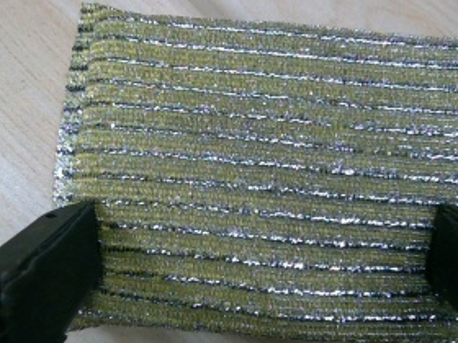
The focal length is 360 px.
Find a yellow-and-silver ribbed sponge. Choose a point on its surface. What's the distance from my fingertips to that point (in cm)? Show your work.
Where the fingertips would meet: pixel (259, 216), depth: about 11.2 cm
Yellow-and-silver ribbed sponge: pixel (272, 142), depth: about 8.8 cm
Forward = object depth - fingertip depth = 8.8 - 11.2 = -2.4 cm
Right of the fingertips: about 0.1 cm
Down from the fingertips: about -2.0 cm
Distance = sqrt(forward^2 + right^2 + down^2) = sqrt((-2.4)^2 + 0.1^2 + (-2.0)^2) = 3.1 cm
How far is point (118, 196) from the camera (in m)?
0.084
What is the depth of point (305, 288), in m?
0.084
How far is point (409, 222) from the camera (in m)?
0.085
